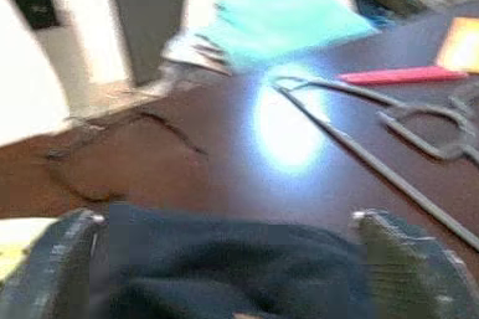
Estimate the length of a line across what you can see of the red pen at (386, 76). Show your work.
True size ~ 12.5 cm
Endpoints: (341, 79), (462, 71)
Apparent size = sqrt((462 - 341)**2 + (79 - 71)**2) = 121 px
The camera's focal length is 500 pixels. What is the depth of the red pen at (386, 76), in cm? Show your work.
Depth = focal length * true size / apparent size = 500 * 12.5 / 121 = 51.7 cm
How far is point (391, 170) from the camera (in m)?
0.427
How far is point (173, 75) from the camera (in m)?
0.876
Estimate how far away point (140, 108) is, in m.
0.575
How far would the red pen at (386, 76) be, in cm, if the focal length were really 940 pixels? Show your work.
Depth = focal length * true size / apparent size = 940 * 12.5 / 121 = 97.1 cm
